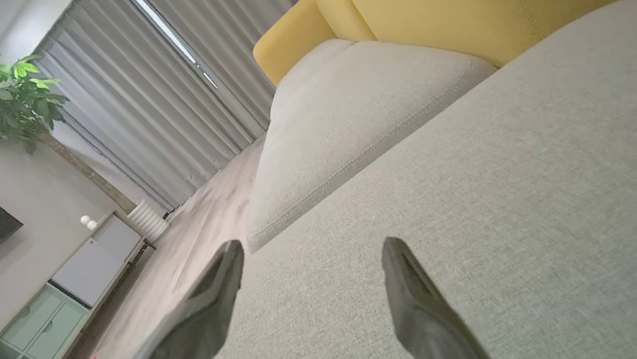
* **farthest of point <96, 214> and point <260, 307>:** Point <96, 214>.
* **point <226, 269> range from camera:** 9.2 centimetres.
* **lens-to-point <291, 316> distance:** 28.7 centimetres.
